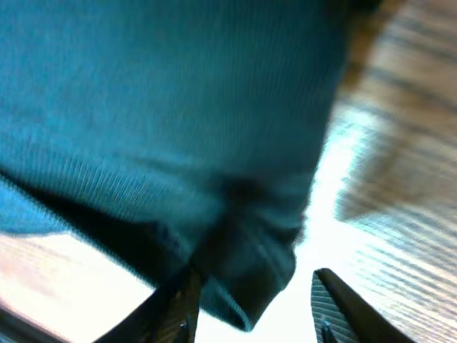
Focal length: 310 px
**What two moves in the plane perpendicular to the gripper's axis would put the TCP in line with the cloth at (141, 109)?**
Move the gripper 3.5 cm left and 4.8 cm up.

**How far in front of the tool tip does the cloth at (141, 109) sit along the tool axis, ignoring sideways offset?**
Looks like 2.4 cm.

